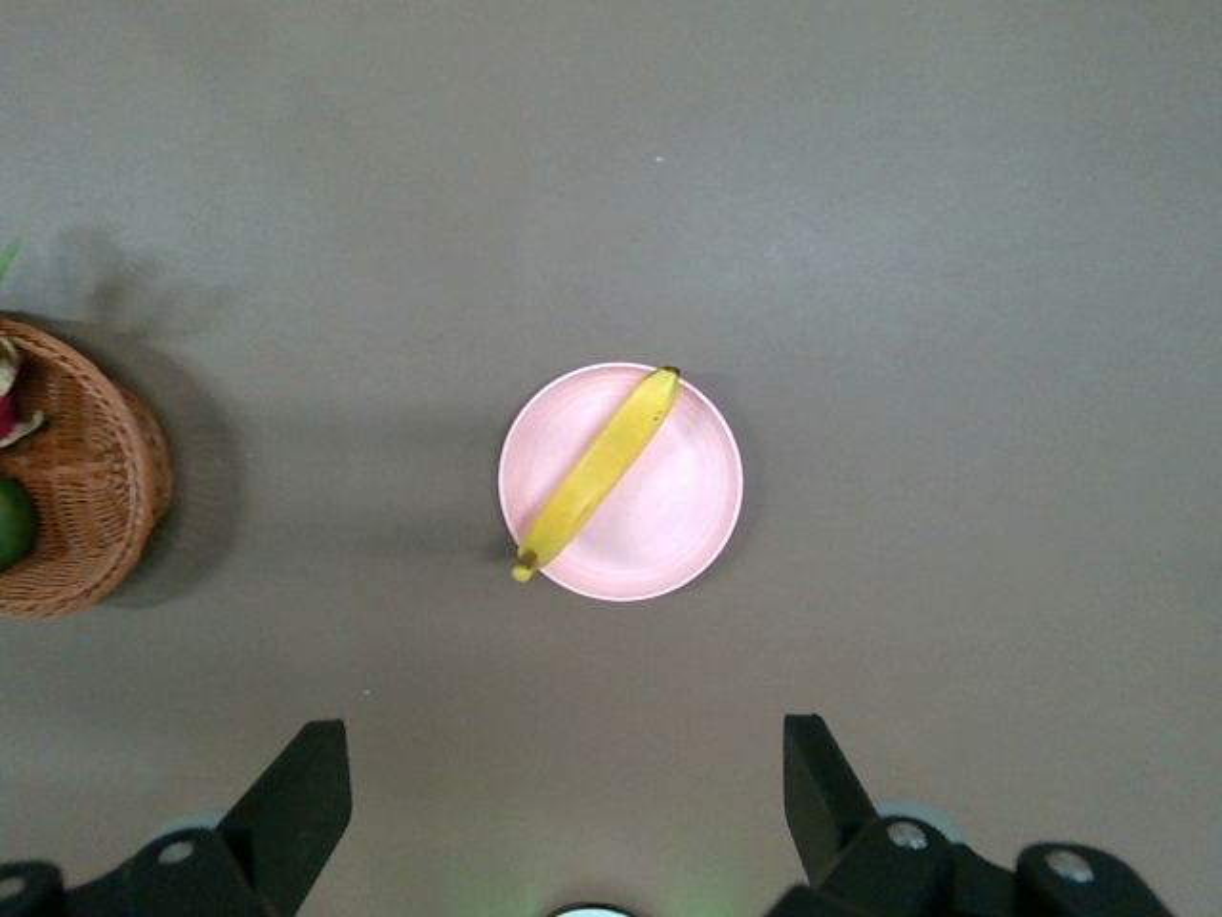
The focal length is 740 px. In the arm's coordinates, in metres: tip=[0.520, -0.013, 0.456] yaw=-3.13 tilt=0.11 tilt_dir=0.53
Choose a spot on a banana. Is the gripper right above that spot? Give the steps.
Banana: at (621, 440)
Where the gripper would land: (647, 446)
Error right in the picture ≈ -0.019 m
Error up in the picture ≈ 0.005 m
Picture right, in the arm's axes = (cos(yaw), sin(yaw)) = (cos(-3.13), sin(-3.13)) = (-1.000, -0.012)
Picture up, in the arm's axes = (-sin(yaw), cos(yaw)) = (0.012, -1.000)
Move = error right × picture right + error up × picture up = -0.019 × (-1.000, -0.012) + 0.005 × (0.012, -1.000) = (0.019, -0.005) m
Target = tip + move = (0.520, -0.013) + (0.019, -0.005) = (0.539, -0.018) m
Distance to move = √(0.019² + (-0.005)²) = 0.01965 m
Lined up (within 0.02 m)? 0.01965 < 0.02, so yes
